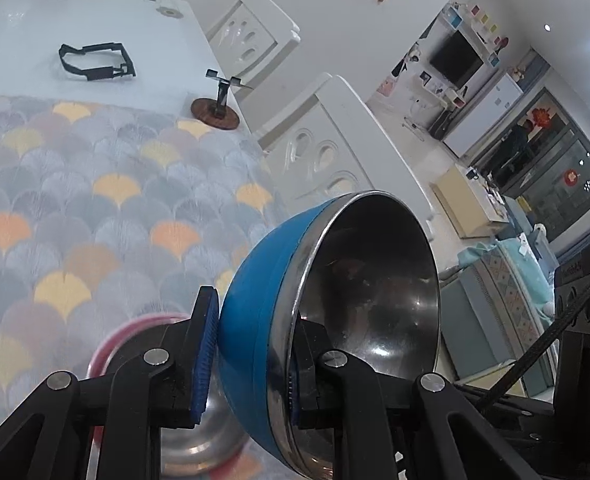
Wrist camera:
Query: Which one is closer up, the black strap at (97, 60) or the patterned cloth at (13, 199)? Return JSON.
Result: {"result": "patterned cloth"}
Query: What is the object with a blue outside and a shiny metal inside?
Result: It is a metal bowl with a blue exterior.
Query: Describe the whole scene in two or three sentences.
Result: A black gripper holds a tilted metal bowl above a table with a scale-patterned mat, where another bowl sits. White chairs stand beside the table. Behind them is a cluttered room with a dark screen, boxes and a glass-paned door or window.
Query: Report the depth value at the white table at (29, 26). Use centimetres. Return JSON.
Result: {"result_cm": 37.4}
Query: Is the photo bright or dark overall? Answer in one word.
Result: Bright
